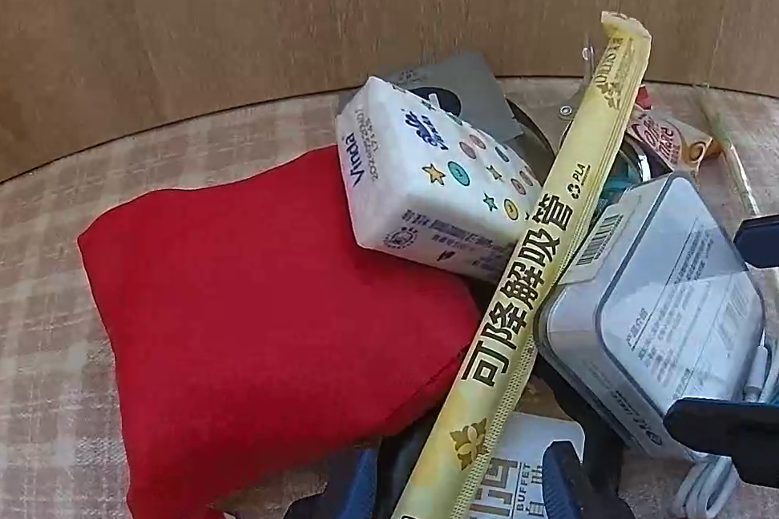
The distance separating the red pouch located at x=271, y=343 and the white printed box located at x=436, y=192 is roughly 2.2 inches.
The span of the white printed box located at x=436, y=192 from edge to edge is 2.3 inches.
